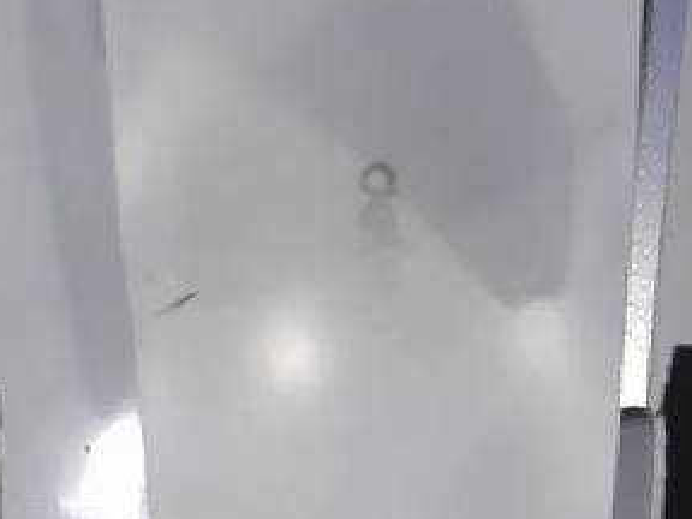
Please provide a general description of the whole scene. The view is filled mostly by a pale, glossy surface with soft shadows and bright reflections of light. A small dark ring appears near the upper middle, and a short dark streak lies toward the left. Light-coloured strips run along both sides, and a black shape is visible at the lower right edge.
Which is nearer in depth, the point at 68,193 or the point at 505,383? the point at 505,383
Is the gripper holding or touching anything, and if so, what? No object can clearly be seen being held or touched by a gripper.
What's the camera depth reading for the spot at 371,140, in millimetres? about 136 mm
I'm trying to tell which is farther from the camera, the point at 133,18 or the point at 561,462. the point at 561,462
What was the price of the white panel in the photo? The photo cannot show that.
